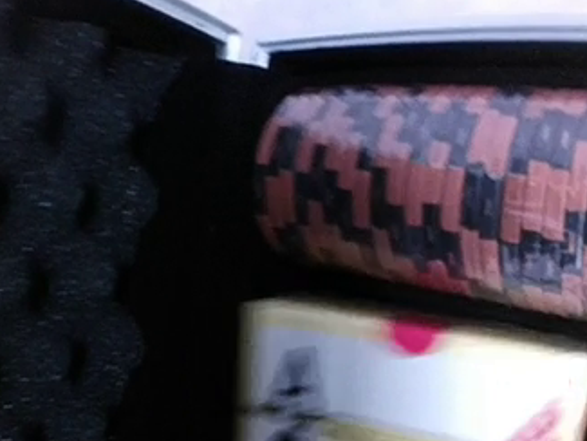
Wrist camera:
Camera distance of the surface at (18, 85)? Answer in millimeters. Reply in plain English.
Measured from the camera, the surface at (18, 85) is 108 millimeters away.
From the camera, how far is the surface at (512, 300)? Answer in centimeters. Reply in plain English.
The camera sees the surface at (512, 300) at a depth of 10.5 centimeters.
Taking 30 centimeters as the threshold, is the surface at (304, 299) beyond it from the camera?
no
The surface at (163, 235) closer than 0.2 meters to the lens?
yes
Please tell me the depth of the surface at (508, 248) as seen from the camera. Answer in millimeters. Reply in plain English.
Seen from the camera, the surface at (508, 248) lies at a depth of 97 millimeters.
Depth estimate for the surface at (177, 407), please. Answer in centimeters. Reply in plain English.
The z-distance from the camera to the surface at (177, 407) is 13.9 centimeters.
